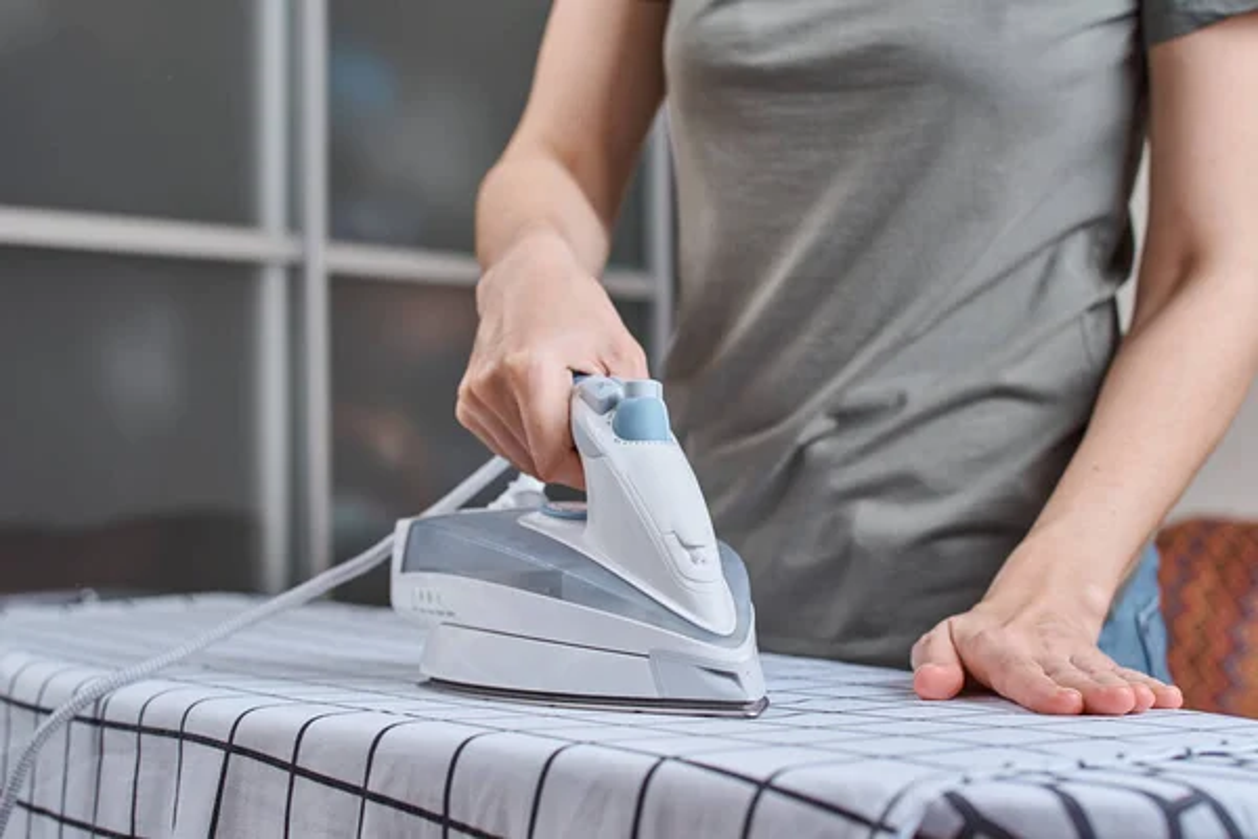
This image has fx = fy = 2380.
Q1. What is the distance between the camera and the steam iron near (592, 582), in meters?
A1. about 1.56 m

